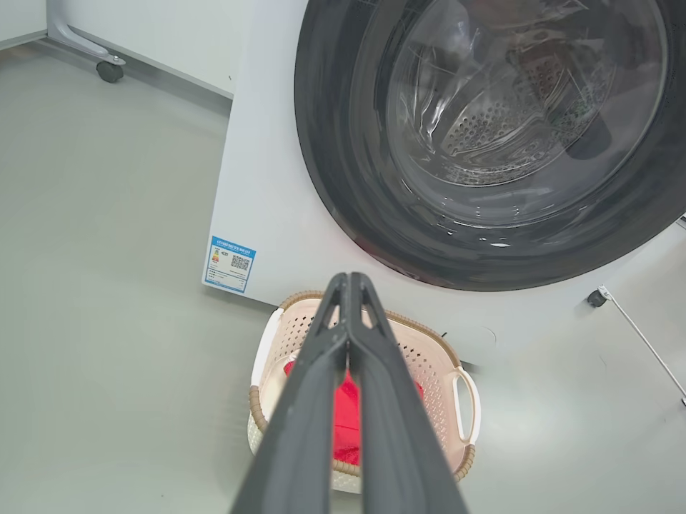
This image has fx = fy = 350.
distance camera to the spot at pixel (602,57) ... 14.0 inches.
nearer item, the spot at pixel (351,111) vs the spot at pixel (486,407) ... The spot at pixel (351,111).
measured depth of the spot at pixel (498,440) ... 24.1 inches.
